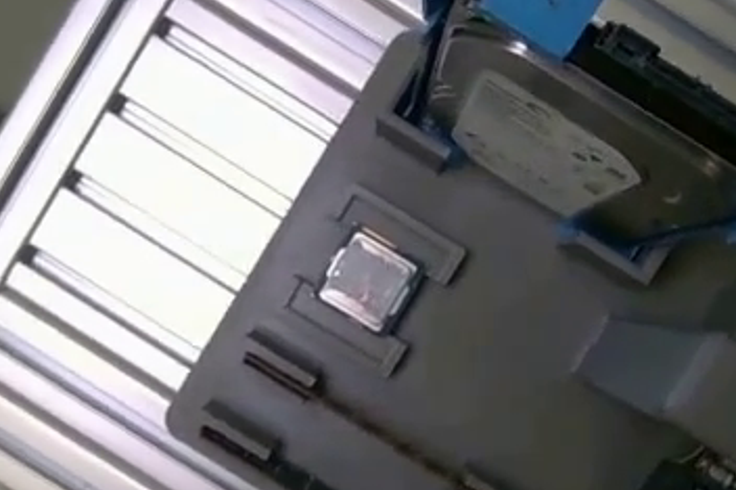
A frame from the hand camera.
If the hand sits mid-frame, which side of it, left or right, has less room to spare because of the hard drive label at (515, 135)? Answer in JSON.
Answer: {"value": "right"}
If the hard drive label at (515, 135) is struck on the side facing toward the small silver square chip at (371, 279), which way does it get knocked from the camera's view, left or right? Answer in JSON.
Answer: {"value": "right"}
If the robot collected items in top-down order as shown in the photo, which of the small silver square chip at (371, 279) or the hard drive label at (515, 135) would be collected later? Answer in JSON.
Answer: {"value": "the small silver square chip"}
